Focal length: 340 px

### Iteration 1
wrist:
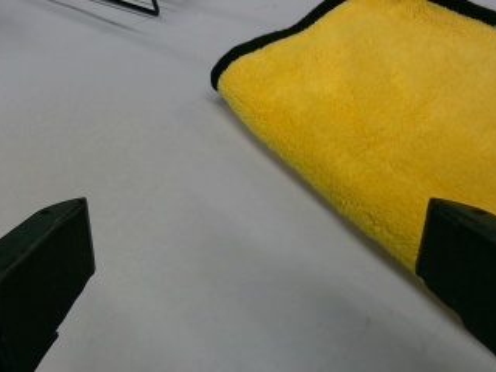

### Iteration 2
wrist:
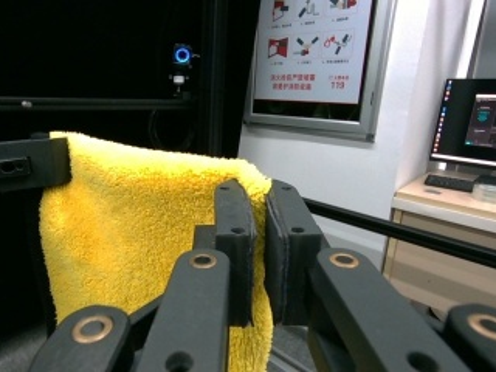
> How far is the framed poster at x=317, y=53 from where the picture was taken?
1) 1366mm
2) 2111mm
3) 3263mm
1
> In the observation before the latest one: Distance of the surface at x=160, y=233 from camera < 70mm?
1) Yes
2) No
2
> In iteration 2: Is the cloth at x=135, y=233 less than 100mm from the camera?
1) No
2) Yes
1
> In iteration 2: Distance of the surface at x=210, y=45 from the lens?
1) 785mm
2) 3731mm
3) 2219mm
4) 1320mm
4
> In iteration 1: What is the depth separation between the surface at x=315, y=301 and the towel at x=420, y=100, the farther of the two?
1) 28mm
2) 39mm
2
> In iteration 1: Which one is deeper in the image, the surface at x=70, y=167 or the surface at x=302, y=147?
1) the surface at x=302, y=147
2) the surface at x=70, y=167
2
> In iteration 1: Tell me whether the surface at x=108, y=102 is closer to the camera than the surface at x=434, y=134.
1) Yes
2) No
2
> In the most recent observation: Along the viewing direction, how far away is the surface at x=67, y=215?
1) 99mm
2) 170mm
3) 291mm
2
